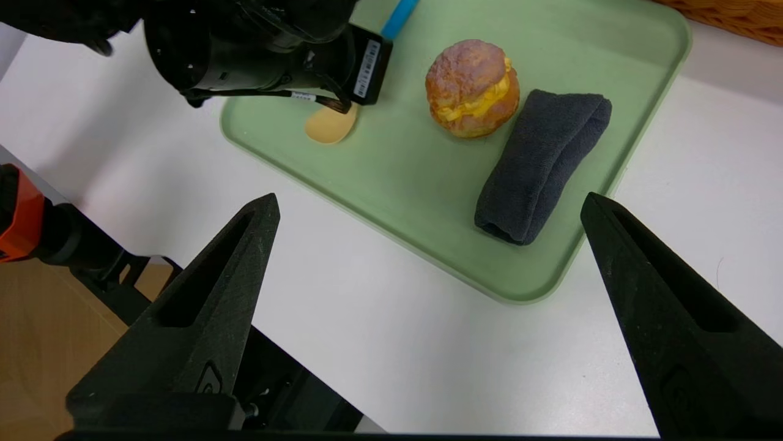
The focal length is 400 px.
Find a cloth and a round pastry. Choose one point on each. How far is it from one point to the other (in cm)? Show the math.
Cloth: pixel (561, 123), depth ~ 28.7 cm
Round pastry: pixel (471, 83), depth ~ 30.4 cm
Gap across the image ~ 7.1 cm
Depth gap = 30.4 - 28.7 = 1.7 cm
Straight-line distance = sqrt(gap across the image**2 + depth gap**2) = sqrt(7.1**2 + 1.7**2) = 7.3 cm
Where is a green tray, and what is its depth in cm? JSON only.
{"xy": [404, 173], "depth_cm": 36.5}
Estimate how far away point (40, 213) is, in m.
0.476
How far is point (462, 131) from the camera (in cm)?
33.6
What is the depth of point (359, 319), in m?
0.354
